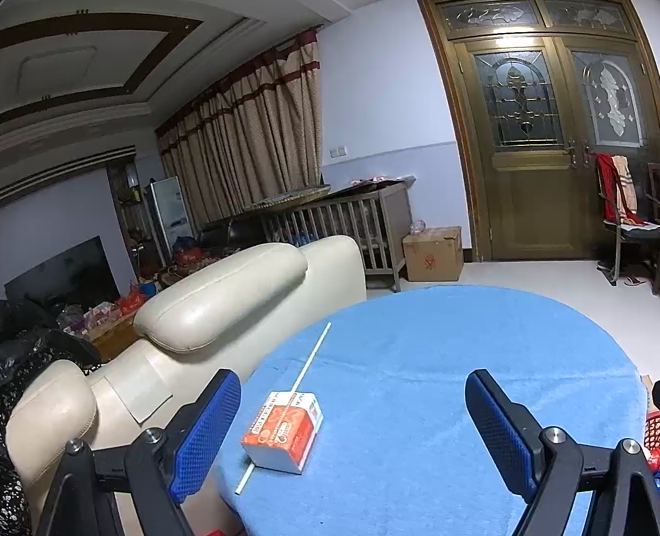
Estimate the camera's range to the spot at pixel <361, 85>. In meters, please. 2.62 m
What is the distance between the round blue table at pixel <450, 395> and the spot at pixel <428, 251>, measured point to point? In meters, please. 2.07 m
